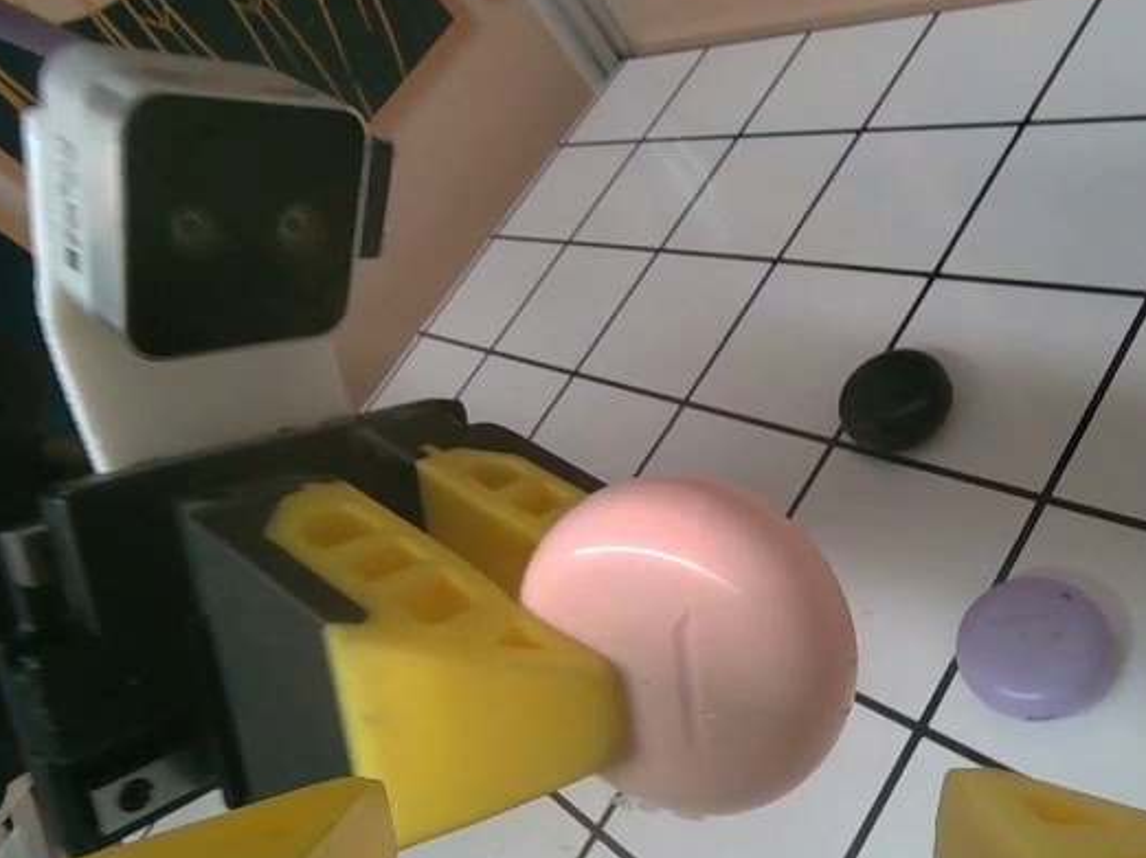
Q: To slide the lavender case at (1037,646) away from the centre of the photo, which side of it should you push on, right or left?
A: left
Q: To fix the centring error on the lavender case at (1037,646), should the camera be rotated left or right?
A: right
